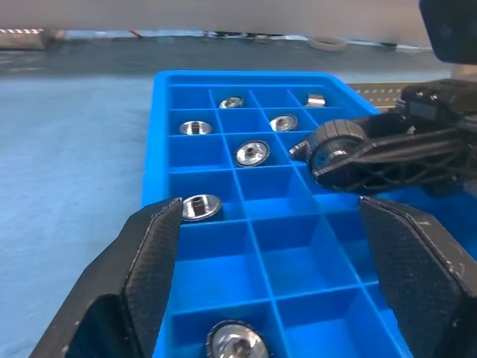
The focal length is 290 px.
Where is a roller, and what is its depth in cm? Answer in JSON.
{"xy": [233, 343], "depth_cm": 13.7}
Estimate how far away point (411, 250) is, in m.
0.07
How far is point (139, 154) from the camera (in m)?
0.31
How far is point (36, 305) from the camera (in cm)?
17.3
